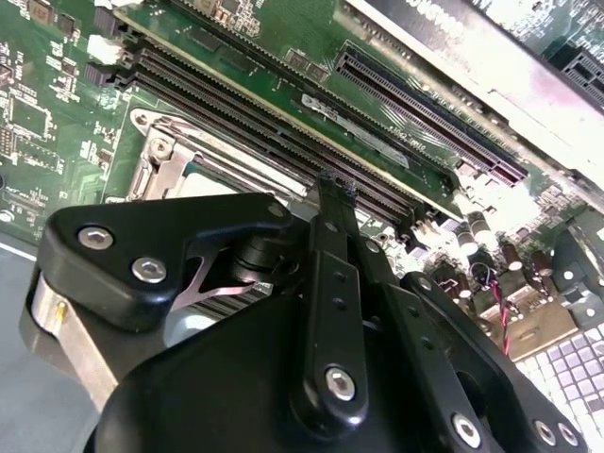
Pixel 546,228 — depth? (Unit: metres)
The camera is 0.177 m from pixel 546,228.

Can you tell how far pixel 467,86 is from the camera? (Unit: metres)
0.072 m or so.

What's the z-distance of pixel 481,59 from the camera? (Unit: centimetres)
Pixel 481,59 sits about 6.9 cm away.

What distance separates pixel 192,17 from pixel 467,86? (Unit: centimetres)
Close to 10.0 cm.

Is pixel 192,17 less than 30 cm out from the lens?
Yes

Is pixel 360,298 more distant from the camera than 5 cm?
Yes

